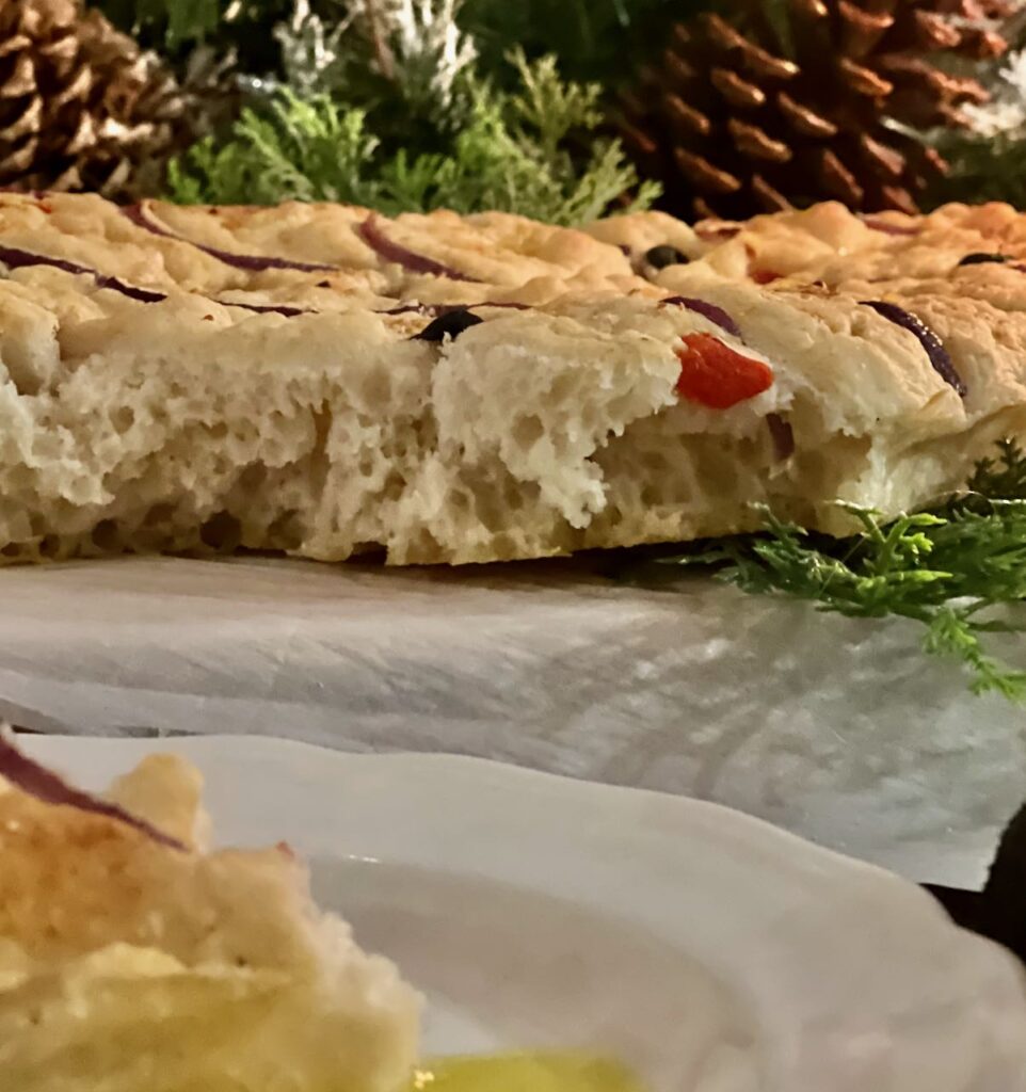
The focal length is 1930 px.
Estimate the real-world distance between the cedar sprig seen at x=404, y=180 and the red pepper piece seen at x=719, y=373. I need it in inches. 8
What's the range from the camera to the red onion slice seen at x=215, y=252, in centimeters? 43
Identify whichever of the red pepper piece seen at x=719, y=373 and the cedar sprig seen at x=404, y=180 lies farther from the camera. cedar sprig
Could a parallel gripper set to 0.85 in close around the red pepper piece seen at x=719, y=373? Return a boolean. True
